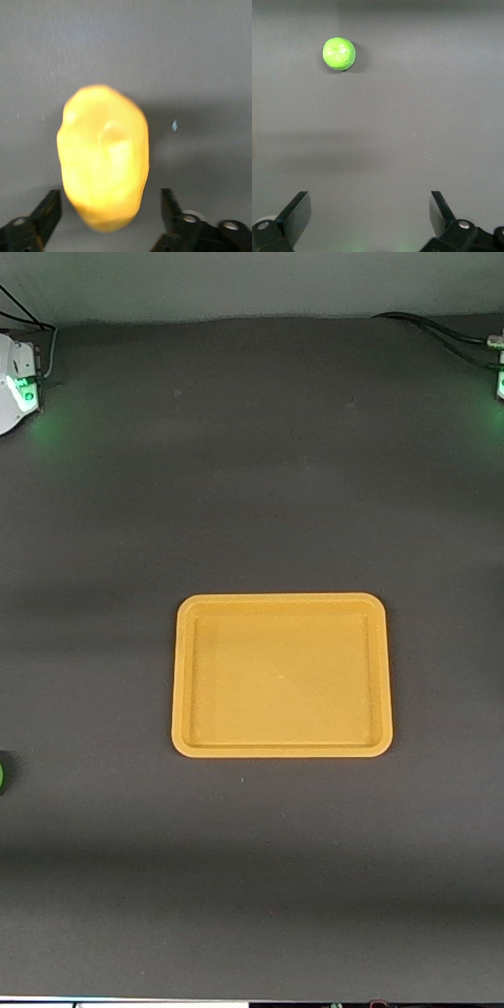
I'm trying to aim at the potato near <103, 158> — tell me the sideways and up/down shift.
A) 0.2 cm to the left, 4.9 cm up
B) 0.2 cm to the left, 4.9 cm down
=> A
